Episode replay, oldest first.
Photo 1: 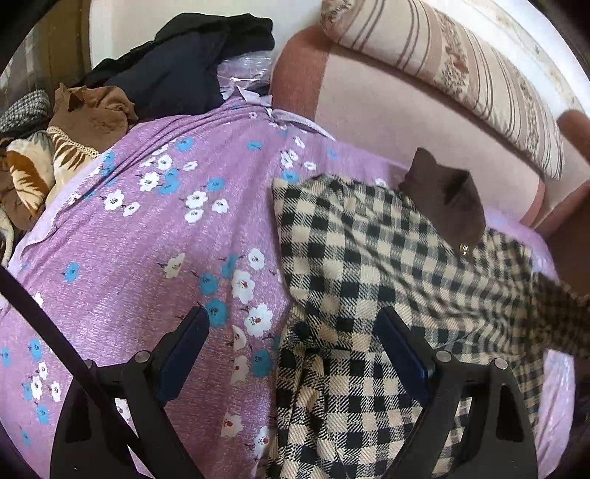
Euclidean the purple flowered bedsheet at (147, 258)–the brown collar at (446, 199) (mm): 388
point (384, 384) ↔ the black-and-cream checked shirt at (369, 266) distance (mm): 99
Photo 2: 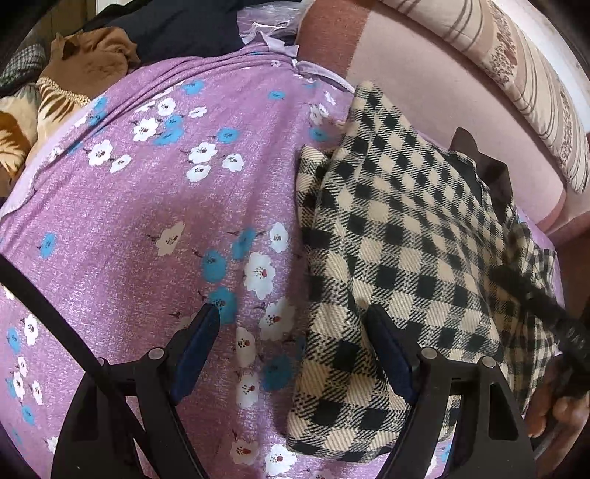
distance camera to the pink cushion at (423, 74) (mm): 241
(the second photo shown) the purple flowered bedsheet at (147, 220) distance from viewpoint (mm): 137
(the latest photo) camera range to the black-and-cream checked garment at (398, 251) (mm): 129
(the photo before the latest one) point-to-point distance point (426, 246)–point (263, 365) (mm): 192
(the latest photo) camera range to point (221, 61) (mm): 213
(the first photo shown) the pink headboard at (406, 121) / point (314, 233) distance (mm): 335
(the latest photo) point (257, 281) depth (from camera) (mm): 136
